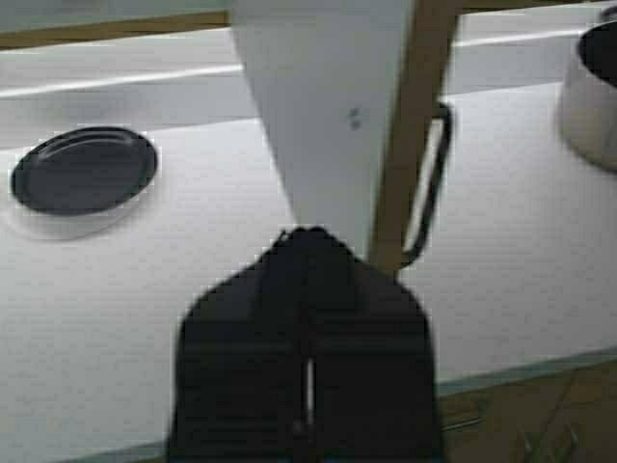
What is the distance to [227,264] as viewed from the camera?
796 millimetres

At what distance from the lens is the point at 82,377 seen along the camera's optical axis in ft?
2.199

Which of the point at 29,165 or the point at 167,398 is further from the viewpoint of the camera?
the point at 29,165

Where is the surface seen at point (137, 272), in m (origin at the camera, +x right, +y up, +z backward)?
(-0.243, -0.070, -0.783)

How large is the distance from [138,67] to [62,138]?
158mm

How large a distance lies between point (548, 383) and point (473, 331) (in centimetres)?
10.8

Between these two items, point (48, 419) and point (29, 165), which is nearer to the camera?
point (48, 419)

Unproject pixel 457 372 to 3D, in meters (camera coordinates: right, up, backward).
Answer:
(0.141, -0.172, -0.683)

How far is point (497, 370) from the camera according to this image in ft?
2.254

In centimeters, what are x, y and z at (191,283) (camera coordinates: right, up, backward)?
(-17.2, -8.2, -77.2)

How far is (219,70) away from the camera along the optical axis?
97.2 cm

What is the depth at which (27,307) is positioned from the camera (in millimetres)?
737

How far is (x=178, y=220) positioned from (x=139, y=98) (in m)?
0.237

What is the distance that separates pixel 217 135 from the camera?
39.42 inches

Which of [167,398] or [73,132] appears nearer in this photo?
[167,398]

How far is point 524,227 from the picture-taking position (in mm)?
861

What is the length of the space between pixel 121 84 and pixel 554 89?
2.483ft

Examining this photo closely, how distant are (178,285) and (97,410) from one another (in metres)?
0.181

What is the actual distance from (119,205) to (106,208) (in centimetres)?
1.8

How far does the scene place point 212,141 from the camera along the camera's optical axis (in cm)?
98.9

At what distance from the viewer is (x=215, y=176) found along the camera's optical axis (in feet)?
3.039
